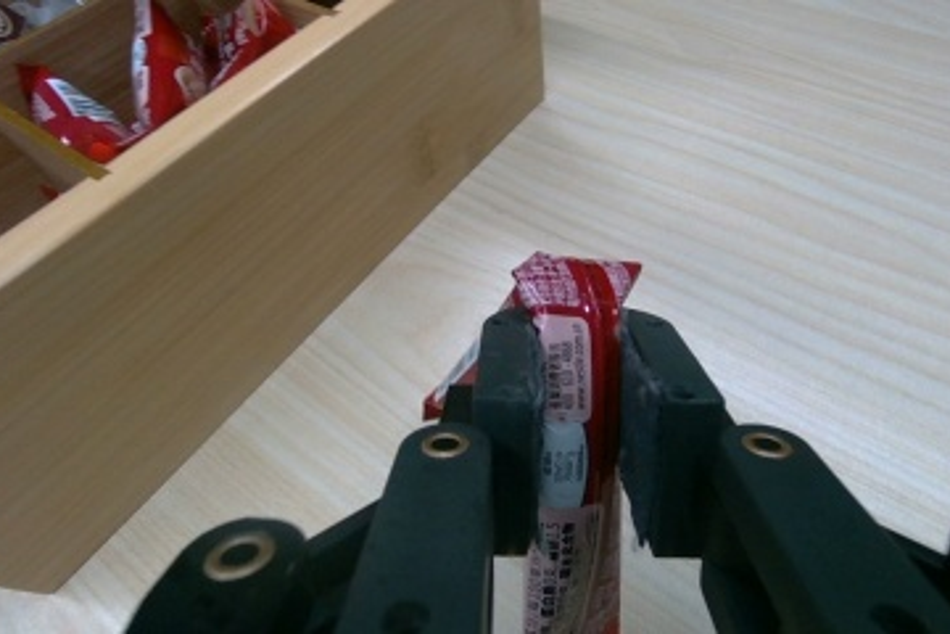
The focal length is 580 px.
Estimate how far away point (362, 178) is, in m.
0.173
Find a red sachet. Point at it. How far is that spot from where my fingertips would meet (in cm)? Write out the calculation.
Where the fingertips would meet: at (569, 349), depth ≈ 11.2 cm
Red sachet: at (170, 70), depth ≈ 14.3 cm
Ahead = object depth - fingertip depth = 14.3 - 11.2 = 3.1 cm
Right of the fingertips ≈ -9.8 cm
Down from the fingertips ≈ -6.8 cm
Distance = sqrt(ahead^2 + right^2 + down^2) = sqrt(3.1^2 + (-9.8)^2 + (-6.8)^2) = 12.3 cm
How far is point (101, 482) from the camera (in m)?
0.143
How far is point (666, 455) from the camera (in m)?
0.071
